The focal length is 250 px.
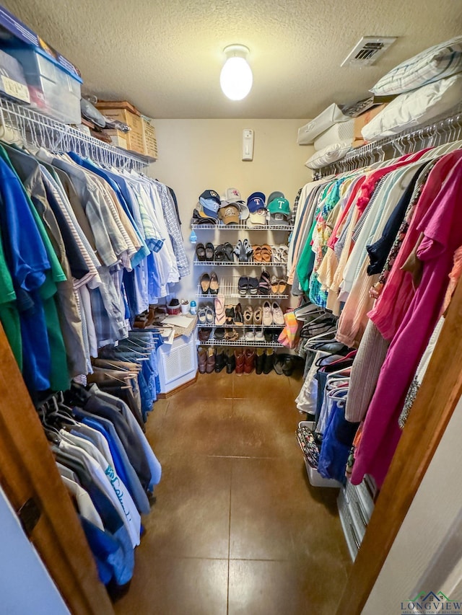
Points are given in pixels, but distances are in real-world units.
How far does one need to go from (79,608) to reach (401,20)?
7.43 ft

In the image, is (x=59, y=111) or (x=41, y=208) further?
(x=59, y=111)

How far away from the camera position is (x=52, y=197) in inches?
34.5

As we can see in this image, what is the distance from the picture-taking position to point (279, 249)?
2.37 meters

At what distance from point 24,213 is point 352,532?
1.85m

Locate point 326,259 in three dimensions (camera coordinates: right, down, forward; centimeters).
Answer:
(50, -25, 131)

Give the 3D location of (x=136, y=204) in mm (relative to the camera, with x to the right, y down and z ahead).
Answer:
(-516, -565, 1381)

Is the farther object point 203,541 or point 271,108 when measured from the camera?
point 271,108

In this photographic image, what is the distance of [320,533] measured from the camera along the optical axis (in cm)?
130

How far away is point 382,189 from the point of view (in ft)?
3.26

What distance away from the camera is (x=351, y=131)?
5.36 feet

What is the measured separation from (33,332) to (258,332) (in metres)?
1.97

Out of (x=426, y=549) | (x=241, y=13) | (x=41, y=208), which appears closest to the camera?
(x=426, y=549)

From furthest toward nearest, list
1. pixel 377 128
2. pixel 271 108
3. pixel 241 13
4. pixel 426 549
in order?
pixel 271 108 → pixel 377 128 → pixel 241 13 → pixel 426 549

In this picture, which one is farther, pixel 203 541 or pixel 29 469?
pixel 203 541

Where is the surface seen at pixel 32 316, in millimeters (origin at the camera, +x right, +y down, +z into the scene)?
(-637, 28, 812)

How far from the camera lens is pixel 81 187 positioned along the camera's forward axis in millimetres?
1052

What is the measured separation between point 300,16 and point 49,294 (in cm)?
142

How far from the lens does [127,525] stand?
3.35 feet

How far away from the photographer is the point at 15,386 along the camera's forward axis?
1.68 feet

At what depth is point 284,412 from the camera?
2.07 metres

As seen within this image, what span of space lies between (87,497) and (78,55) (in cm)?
196

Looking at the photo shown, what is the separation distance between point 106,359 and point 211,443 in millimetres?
929
